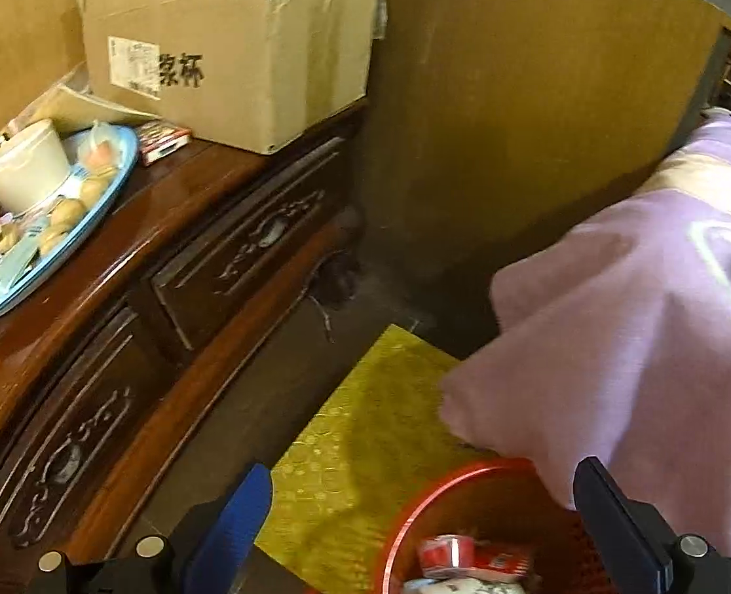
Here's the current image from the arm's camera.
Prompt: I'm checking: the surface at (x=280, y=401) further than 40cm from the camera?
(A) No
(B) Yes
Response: B

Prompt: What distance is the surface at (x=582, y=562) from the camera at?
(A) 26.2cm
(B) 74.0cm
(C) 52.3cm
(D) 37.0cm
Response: A

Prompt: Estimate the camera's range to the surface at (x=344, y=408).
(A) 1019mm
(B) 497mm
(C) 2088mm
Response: B

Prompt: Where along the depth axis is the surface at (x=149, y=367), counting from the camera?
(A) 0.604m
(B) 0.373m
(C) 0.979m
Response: B

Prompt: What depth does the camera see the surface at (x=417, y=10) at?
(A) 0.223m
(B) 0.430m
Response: B

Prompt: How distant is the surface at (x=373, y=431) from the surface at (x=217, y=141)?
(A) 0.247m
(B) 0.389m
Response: B

